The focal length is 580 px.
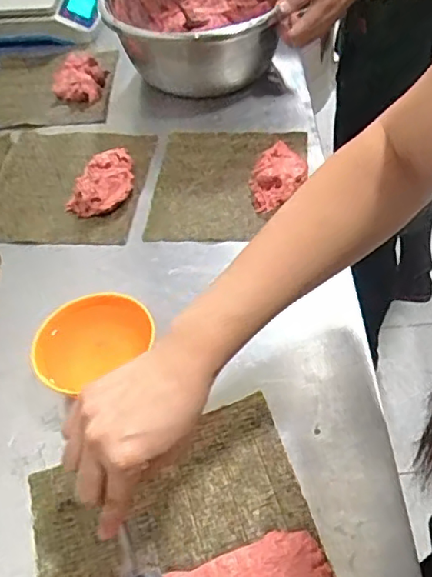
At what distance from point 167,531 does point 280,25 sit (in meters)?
0.637

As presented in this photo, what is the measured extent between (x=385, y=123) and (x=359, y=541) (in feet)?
1.005

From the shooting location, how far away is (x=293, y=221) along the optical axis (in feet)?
1.295

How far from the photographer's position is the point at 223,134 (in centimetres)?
77.5

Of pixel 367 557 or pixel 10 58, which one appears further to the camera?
pixel 10 58

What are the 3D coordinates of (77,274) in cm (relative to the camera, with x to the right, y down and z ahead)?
(-14.6, -1.6, 64.1)

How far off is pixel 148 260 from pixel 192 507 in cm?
27.5

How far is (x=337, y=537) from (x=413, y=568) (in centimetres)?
5.8

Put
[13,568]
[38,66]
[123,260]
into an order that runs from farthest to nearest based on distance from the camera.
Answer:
[38,66], [123,260], [13,568]

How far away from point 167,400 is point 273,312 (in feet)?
0.300

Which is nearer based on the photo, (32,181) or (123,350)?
(123,350)

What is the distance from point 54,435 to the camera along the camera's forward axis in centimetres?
52.6

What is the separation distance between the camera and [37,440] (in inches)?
20.72

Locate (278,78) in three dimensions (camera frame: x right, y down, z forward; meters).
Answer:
(0.096, -0.317, 0.861)

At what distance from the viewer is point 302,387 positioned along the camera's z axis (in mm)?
517

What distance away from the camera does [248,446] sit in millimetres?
491

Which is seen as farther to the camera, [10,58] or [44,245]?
[10,58]

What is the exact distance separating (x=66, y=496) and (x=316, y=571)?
208 mm

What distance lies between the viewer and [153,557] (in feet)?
1.467

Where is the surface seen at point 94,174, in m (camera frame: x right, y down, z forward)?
(-0.139, -0.134, 0.697)

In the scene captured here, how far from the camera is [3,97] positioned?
2.880 feet

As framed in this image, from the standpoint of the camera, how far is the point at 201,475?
18.95 inches

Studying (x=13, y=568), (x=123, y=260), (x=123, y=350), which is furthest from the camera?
(x=123, y=260)
